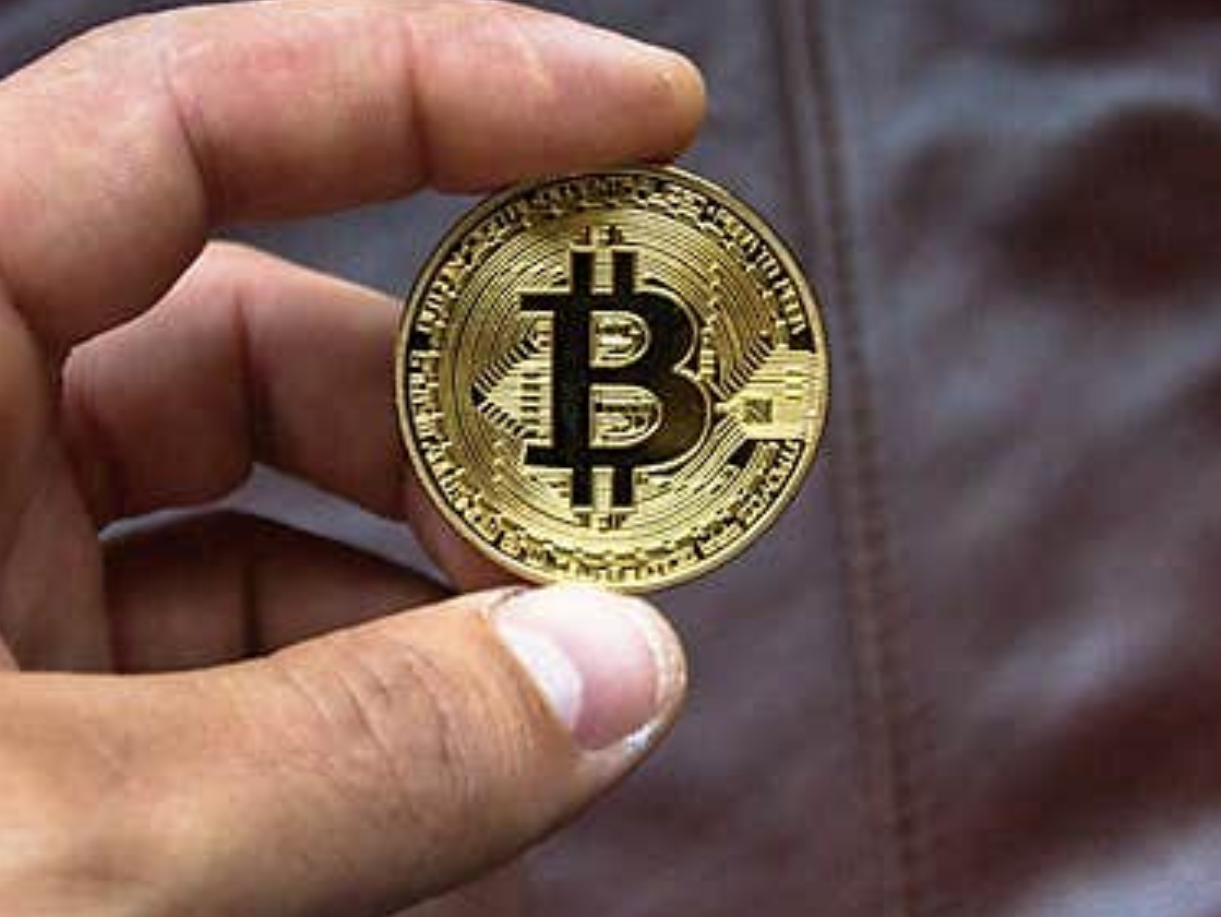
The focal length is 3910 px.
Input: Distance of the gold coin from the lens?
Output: The image puts the gold coin at a depth of 355 mm.
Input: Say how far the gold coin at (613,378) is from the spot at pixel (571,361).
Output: From the gold coin at (613,378) to the spot at pixel (571,361) it is 4 mm.
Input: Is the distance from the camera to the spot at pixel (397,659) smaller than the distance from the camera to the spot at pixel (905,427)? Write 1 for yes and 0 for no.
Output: 1
